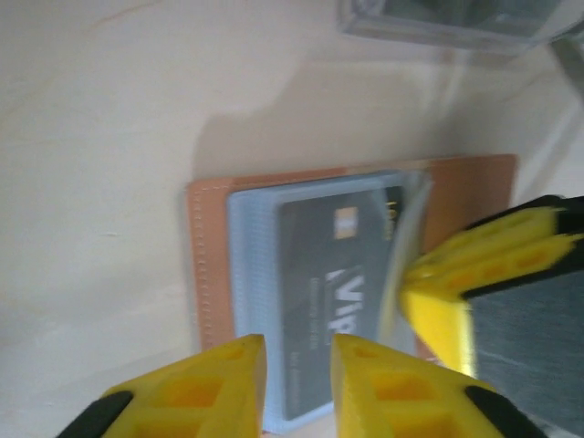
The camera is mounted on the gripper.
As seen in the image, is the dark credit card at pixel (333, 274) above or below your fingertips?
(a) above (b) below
(a)
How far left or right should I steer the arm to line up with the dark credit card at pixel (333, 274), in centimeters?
1.3 cm right
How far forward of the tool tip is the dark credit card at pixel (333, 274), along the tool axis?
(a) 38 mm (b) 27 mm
(a)
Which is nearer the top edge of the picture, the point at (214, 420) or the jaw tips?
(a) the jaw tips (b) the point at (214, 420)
(a)
